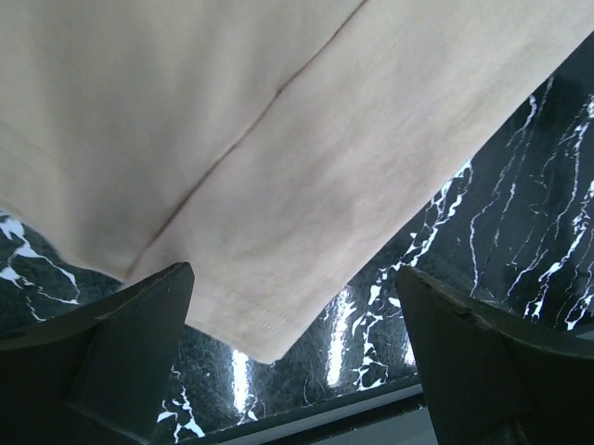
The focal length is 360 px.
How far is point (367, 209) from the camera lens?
186mm

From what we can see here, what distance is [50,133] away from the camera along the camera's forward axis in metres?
0.124

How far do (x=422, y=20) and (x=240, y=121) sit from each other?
0.289 ft

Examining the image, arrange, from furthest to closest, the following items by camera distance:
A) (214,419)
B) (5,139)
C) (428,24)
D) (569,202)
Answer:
(569,202) > (214,419) > (428,24) > (5,139)

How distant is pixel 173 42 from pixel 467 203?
17.4cm

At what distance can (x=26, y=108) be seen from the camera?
0.389 feet

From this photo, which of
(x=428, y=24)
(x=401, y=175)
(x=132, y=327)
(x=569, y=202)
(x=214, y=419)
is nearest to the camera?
(x=132, y=327)

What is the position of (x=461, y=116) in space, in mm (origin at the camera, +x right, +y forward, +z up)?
(81, 179, 55)

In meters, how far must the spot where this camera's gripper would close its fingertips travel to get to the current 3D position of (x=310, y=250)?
0.038

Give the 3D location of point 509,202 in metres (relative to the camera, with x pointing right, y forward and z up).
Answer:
(0.131, 0.223, 0.015)

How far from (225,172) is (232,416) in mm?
159

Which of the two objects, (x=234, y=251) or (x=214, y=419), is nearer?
(x=234, y=251)

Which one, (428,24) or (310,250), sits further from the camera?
(310,250)

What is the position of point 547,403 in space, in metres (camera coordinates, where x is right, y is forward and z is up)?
(0.042, 0.060, -0.030)

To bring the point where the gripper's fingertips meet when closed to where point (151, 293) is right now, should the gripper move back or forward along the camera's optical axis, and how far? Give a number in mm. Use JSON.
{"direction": "back", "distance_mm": 41}

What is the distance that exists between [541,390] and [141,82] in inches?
5.56

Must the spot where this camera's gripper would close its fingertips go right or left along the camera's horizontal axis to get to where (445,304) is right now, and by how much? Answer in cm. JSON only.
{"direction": "right", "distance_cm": 4.3}

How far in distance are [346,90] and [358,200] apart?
0.054 metres

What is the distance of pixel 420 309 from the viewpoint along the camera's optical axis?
0.121 metres

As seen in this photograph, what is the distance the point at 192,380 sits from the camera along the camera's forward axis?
0.199 meters

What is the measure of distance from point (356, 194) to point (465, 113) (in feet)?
0.222

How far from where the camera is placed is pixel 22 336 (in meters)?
0.070

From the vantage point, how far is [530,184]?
0.222 m

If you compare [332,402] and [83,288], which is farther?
[332,402]

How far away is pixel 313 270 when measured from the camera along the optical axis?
19.1cm

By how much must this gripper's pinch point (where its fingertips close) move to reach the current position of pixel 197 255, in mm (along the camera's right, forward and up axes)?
(-44, 16, 6)

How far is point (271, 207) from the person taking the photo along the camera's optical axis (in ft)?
0.549
